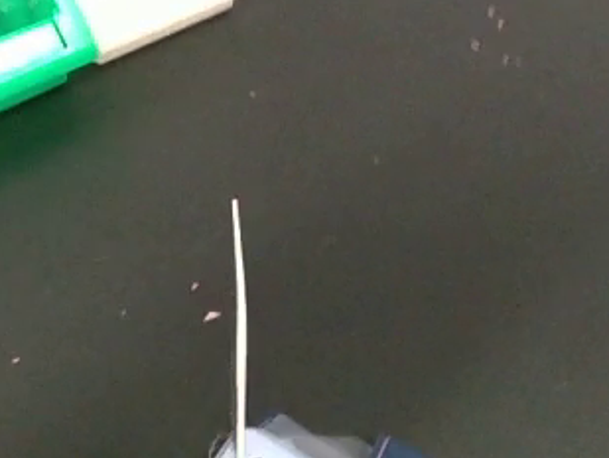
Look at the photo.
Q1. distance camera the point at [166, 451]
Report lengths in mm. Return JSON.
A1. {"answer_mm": 270}

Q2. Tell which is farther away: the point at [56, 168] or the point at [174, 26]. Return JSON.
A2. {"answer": "point at [174, 26]"}

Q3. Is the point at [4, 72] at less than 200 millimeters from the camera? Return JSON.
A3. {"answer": false}

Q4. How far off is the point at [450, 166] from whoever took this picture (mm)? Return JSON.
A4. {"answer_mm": 383}

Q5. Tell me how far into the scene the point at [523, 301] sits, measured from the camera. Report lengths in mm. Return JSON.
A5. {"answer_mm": 324}

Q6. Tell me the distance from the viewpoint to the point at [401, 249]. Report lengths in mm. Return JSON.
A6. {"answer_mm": 342}

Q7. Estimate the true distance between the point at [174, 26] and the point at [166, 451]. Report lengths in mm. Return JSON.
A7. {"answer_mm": 264}

